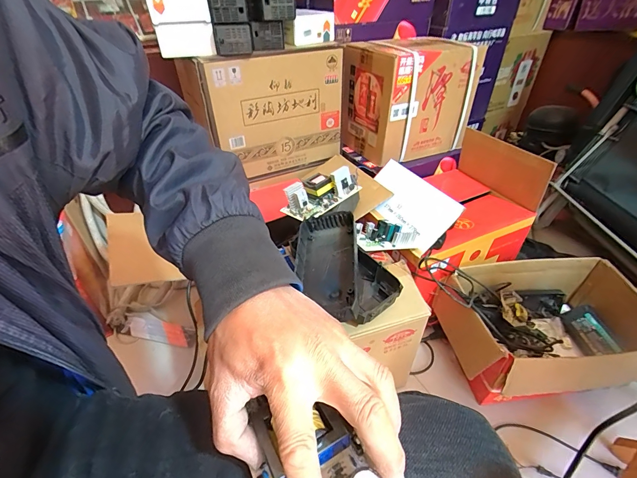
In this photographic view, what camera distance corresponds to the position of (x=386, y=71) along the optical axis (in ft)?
2.56

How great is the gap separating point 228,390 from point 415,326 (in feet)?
1.50

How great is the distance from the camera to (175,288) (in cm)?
101.7

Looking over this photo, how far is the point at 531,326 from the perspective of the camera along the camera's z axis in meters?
0.82

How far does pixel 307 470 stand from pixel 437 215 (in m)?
0.62

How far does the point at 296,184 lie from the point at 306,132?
268mm

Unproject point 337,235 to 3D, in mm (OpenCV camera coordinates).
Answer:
(37, -7, 615)

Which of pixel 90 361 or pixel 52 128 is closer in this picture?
pixel 52 128

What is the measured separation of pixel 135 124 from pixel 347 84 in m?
0.78

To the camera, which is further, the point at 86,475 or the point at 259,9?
the point at 259,9

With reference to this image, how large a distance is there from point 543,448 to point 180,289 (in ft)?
3.28

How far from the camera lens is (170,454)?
0.25 meters

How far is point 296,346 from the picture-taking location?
0.20 m

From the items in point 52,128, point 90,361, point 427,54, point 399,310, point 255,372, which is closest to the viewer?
point 255,372

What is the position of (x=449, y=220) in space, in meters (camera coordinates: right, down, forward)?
(0.279, -0.040, 0.691)

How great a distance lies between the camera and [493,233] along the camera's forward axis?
78.8cm

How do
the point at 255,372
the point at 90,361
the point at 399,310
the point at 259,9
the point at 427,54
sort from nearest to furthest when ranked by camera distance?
1. the point at 255,372
2. the point at 90,361
3. the point at 399,310
4. the point at 259,9
5. the point at 427,54

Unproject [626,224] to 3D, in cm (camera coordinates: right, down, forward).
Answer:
(75.8, -3.6, 80.1)

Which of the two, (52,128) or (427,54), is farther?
(427,54)

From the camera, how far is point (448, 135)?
0.97 m

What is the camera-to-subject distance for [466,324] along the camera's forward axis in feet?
2.32

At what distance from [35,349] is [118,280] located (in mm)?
413

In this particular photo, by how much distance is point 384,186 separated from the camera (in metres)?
0.85
